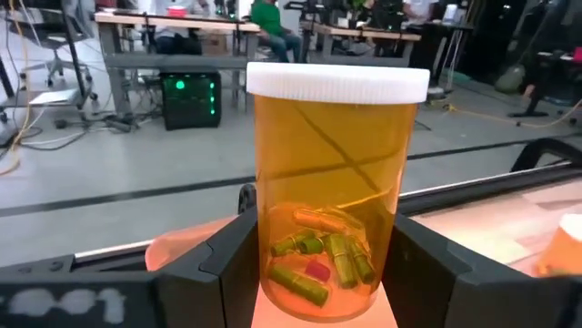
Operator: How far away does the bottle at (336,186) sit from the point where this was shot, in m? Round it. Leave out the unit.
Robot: 0.08
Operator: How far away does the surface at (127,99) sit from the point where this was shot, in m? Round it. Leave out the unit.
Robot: 2.84
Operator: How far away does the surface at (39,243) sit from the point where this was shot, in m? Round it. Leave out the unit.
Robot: 1.40
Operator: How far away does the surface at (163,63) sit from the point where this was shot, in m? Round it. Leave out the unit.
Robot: 2.50
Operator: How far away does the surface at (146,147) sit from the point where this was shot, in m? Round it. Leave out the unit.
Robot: 2.36
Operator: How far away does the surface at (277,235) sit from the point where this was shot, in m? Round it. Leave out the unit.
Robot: 0.08
